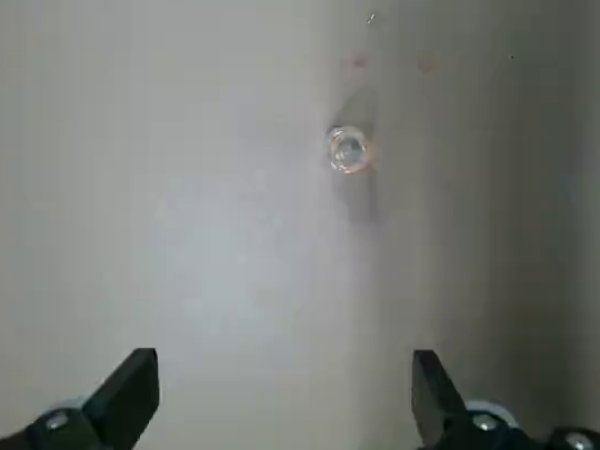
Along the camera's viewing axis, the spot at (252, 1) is 0.519 m out.
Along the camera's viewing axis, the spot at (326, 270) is 0.585 m out.
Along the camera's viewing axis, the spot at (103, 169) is 0.561 m out.
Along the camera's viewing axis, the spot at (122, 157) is 0.558 m out.
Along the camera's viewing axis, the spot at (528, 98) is 0.537 m out.
